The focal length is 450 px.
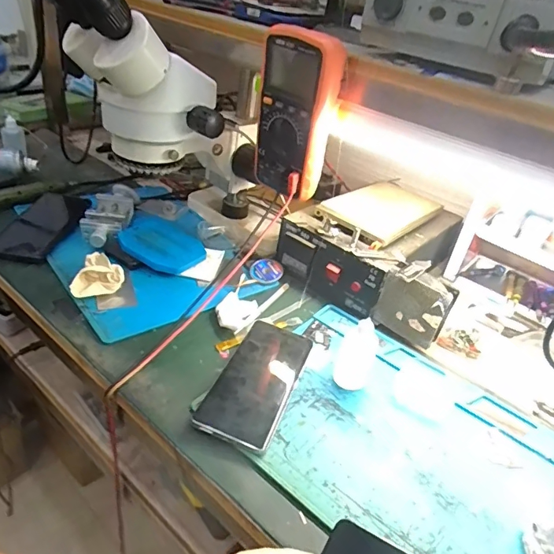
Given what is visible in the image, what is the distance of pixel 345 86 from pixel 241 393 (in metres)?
0.343

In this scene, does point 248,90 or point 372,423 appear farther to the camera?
point 248,90

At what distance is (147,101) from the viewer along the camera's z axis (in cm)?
48.7

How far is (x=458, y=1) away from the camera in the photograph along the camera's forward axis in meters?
0.410

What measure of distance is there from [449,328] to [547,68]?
1.042 feet

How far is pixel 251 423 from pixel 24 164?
0.581m

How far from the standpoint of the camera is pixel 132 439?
0.560 meters

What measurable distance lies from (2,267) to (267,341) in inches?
13.77

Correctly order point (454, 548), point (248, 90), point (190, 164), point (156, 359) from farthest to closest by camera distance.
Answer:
1. point (190, 164)
2. point (248, 90)
3. point (156, 359)
4. point (454, 548)

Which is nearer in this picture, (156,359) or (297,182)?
(156,359)

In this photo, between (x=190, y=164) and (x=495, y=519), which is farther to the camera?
(x=190, y=164)

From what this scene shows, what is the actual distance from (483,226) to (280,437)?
0.444m

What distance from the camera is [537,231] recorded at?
0.649 meters

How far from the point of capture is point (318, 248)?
596 mm

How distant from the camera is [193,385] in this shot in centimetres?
45.6

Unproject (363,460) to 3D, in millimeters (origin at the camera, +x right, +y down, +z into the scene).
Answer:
(79, 168, 415)

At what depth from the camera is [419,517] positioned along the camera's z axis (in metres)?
0.376

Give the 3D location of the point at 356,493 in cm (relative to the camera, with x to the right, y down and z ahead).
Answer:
(6.8, 18.4, 38.7)

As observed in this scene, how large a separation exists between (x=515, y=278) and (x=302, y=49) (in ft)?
1.619

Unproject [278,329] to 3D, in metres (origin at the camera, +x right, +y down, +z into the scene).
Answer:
(0.002, 0.062, 0.539)

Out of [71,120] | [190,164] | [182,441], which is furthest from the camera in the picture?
[71,120]

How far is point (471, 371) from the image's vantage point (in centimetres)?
55.2

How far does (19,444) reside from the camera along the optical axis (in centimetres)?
109.1
